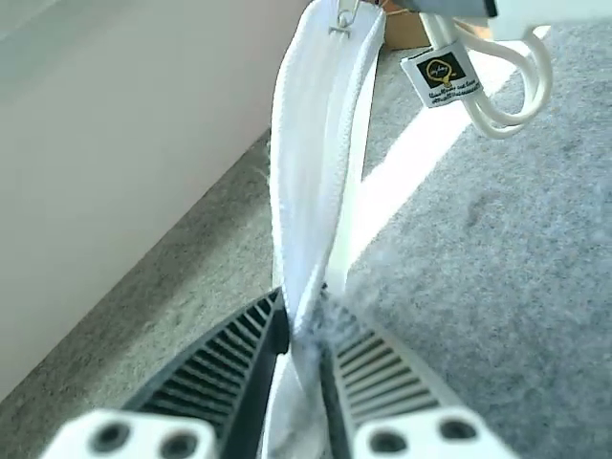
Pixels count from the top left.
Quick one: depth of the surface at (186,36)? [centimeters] 47.6 centimeters or so.
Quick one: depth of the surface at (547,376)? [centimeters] 22.4 centimeters or so.
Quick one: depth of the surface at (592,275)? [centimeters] 24.8 centimeters or so.
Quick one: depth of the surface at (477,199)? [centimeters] 32.6 centimeters or so.
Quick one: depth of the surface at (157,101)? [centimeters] 47.4 centimeters or so.
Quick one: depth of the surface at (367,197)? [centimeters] 38.7 centimeters or so.
